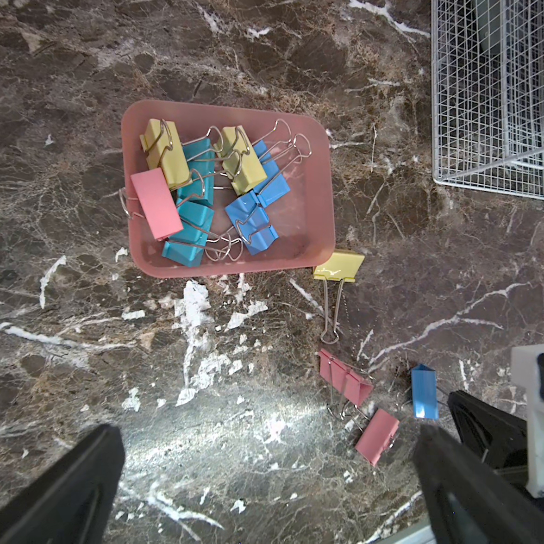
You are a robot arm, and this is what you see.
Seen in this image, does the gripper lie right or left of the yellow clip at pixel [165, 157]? right
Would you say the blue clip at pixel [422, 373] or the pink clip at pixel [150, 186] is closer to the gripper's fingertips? pink clip
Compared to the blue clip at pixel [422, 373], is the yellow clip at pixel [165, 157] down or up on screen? up
